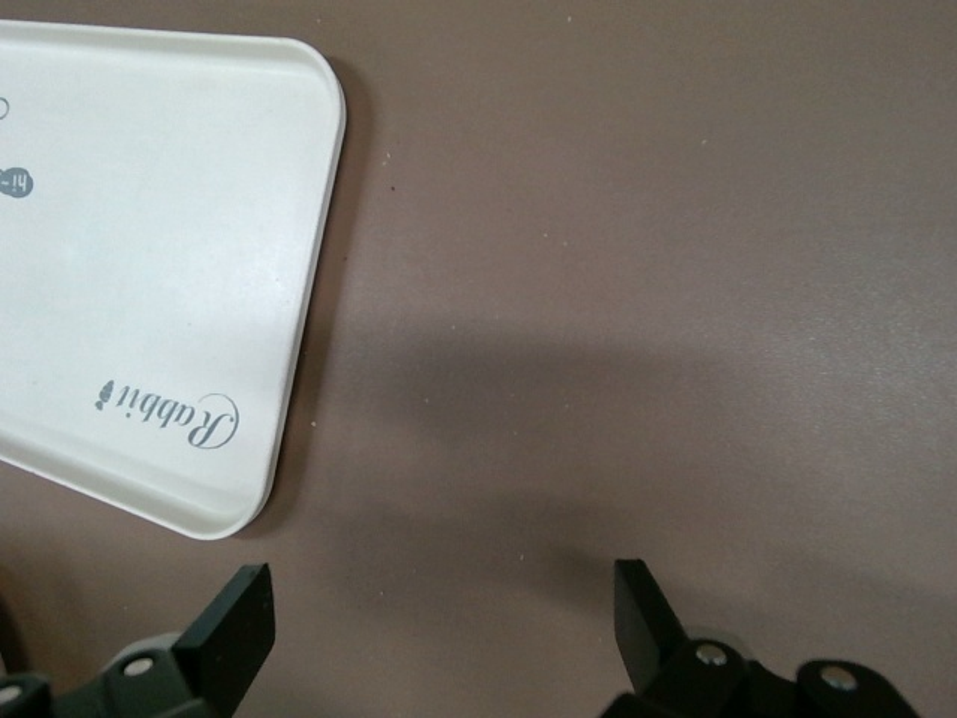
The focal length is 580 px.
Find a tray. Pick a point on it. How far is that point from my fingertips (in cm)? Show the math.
Where the fingertips would meet: pixel (443, 572), depth ≈ 16.4 cm
Tray: pixel (168, 157), depth ≈ 27.8 cm
Forward = object depth - fingertip depth = 27.8 - 16.4 = 11.4 cm
Right of the fingertips ≈ -14.1 cm
Down from the fingertips ≈ -15.8 cm
Distance = √(forward² + right² + down²) = √(11.4² + (-14.1)² + (-15.8)²) = 24.1 cm
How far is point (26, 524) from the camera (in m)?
0.308
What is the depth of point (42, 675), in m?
0.302
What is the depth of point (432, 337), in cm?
23.5
